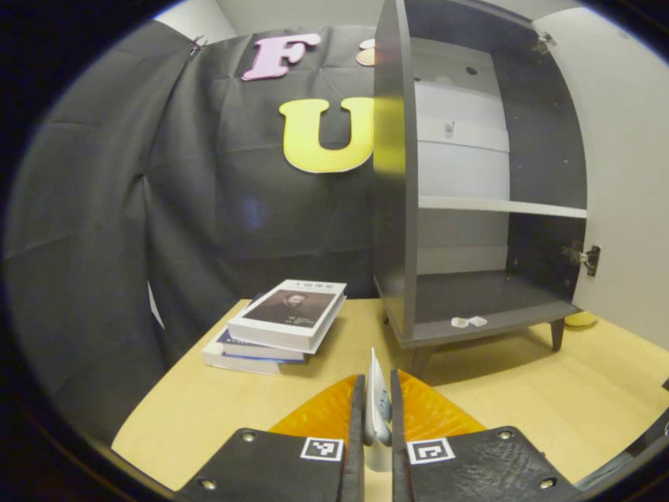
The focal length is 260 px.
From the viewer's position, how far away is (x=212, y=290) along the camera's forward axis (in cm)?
75.4

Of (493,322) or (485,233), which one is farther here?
(485,233)

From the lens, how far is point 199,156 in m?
0.688

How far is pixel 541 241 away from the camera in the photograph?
397 mm

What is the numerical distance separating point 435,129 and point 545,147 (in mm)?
262

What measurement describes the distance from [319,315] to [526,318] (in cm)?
34.5

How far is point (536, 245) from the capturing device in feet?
1.367

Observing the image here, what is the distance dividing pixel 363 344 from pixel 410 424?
0.457 m

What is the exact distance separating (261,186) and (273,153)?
0.120m

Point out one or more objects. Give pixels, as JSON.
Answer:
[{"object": "counter", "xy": [585, 395]}]

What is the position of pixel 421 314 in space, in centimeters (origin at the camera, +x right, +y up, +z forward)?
(13.1, -11.1, 35.8)

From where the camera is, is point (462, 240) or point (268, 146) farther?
point (268, 146)

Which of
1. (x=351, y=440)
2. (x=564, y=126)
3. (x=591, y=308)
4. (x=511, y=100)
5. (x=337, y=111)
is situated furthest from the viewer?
(x=337, y=111)

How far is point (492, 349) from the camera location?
1.301 feet

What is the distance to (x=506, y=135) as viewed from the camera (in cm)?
48.3

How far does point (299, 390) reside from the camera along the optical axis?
0.363 metres

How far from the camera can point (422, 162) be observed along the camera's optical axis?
20.23 inches

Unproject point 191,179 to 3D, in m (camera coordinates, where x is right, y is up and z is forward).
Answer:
(-0.468, 0.257, 0.693)
